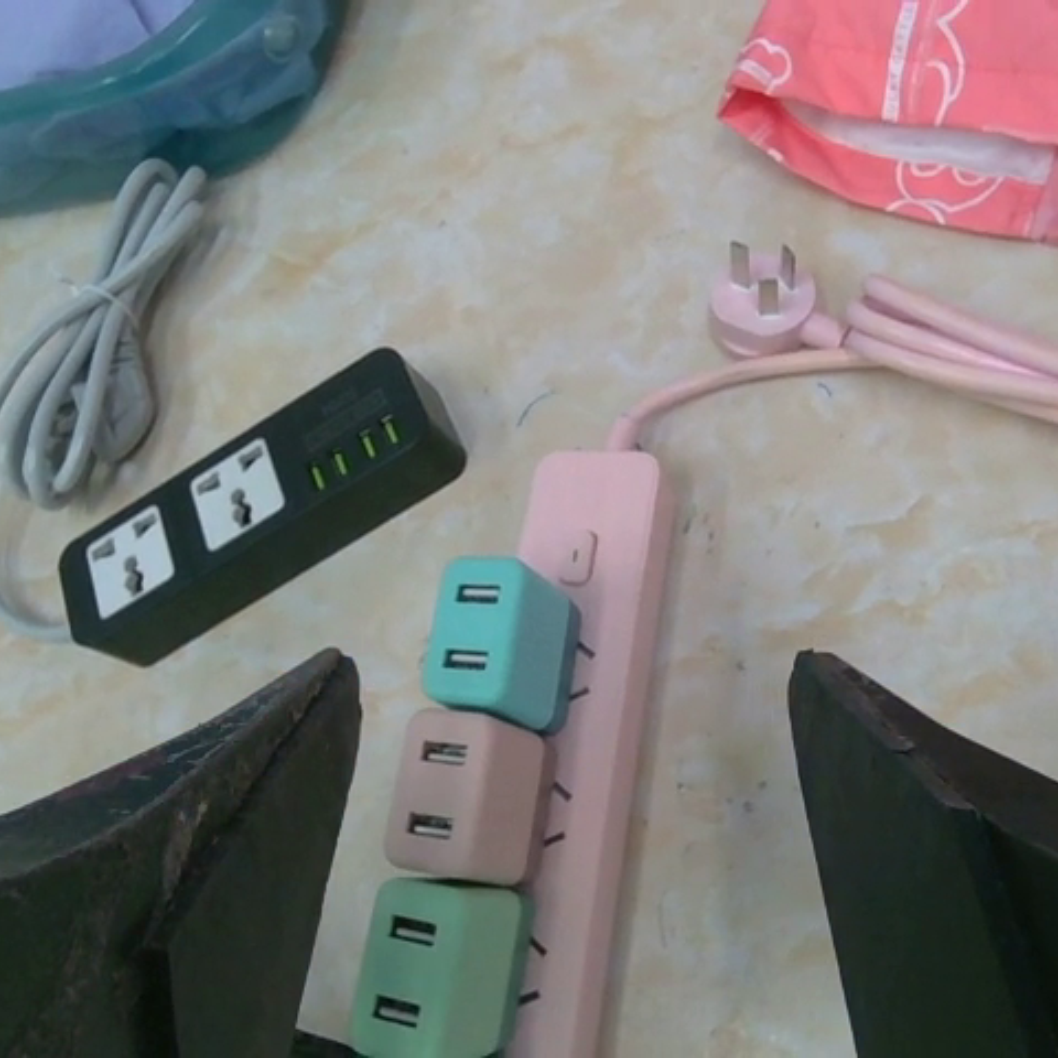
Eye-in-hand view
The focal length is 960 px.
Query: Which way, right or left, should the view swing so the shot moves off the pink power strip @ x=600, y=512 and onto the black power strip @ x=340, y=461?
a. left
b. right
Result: a
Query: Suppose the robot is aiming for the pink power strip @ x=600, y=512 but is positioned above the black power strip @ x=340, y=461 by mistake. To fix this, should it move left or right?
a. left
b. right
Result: b
